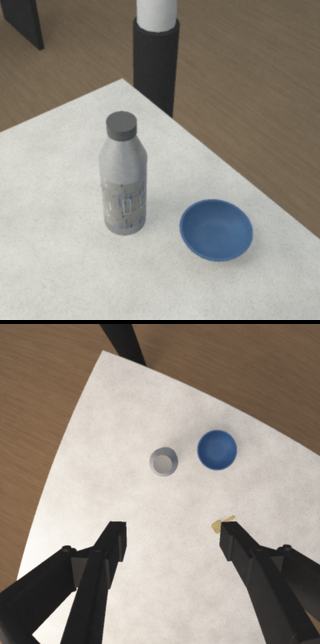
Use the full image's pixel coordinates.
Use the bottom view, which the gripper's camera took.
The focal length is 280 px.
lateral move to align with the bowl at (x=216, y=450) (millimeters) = right 116
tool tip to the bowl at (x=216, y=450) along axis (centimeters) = 42.4
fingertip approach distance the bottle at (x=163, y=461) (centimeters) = 27.4
